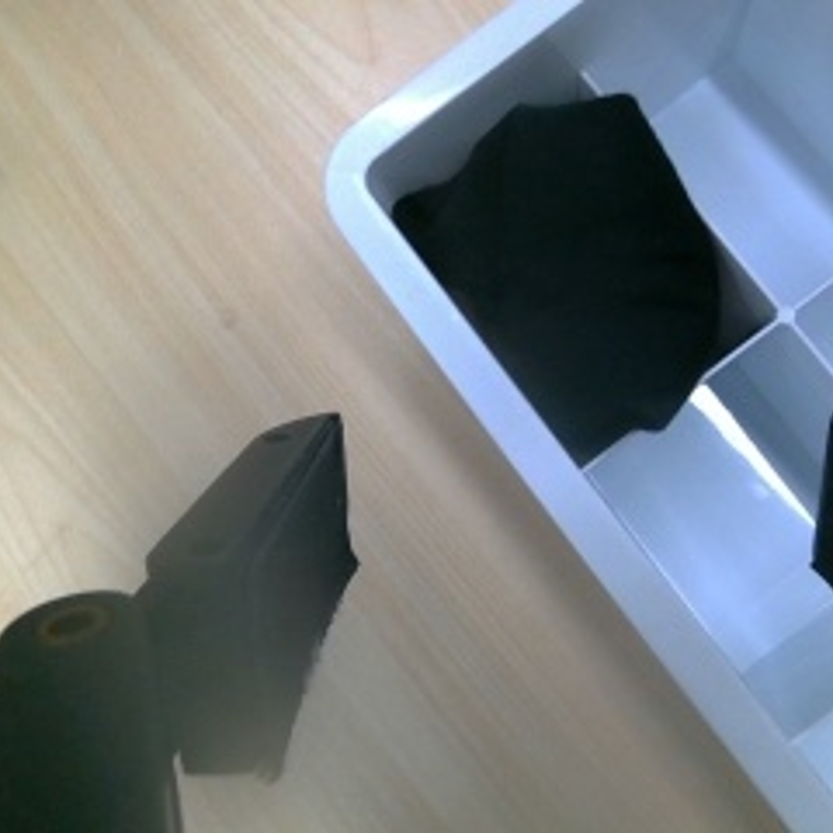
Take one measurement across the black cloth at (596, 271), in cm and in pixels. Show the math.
Actual size ≈ 7.3 cm
Opposite edges: (493, 134), (689, 395)
Size in the image = √((689 − 493)² + (395 − 134)²) = 326 px
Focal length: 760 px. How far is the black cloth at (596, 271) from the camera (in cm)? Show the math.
Distance = focal length × actual size / size in the image = 760 × 7.3 / 326 = 17.0 cm
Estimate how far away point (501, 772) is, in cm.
21.6
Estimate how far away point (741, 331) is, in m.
0.180
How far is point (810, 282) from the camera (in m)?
0.223
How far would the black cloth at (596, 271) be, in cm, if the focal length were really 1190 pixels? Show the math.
Distance = focal length × actual size / size in the image = 1190 × 7.3 / 326 = 26.6 cm
